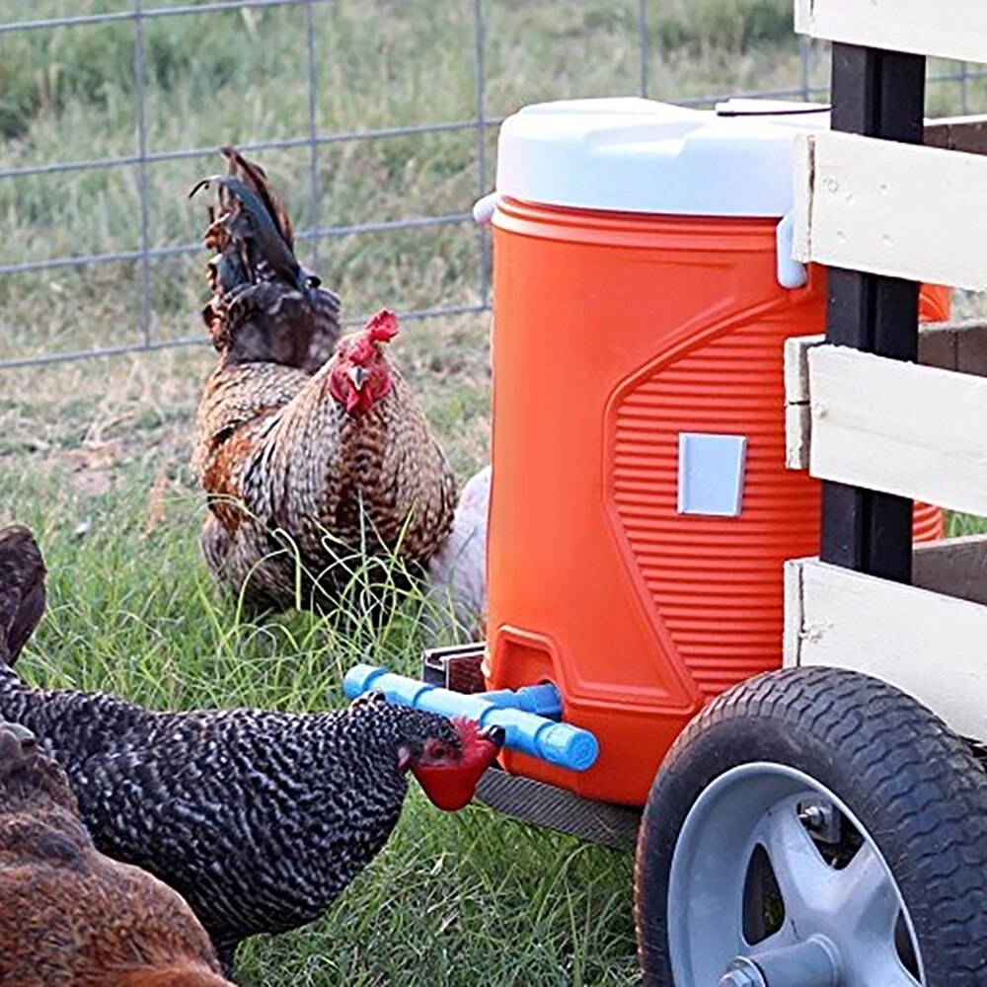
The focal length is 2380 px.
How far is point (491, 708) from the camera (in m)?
3.174
